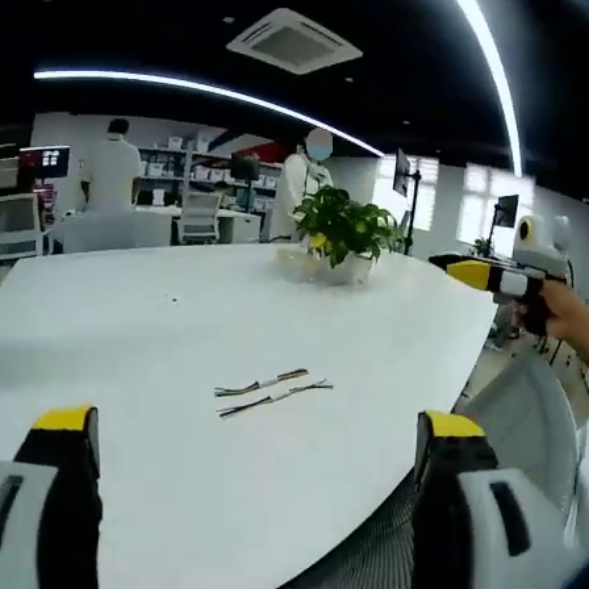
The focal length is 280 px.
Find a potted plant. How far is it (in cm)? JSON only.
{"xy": [347, 233], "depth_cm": 85.8}
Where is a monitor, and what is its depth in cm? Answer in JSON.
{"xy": [49, 161], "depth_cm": 218.3}
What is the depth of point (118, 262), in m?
0.91
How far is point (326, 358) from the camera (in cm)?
49.0
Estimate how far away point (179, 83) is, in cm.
319.5
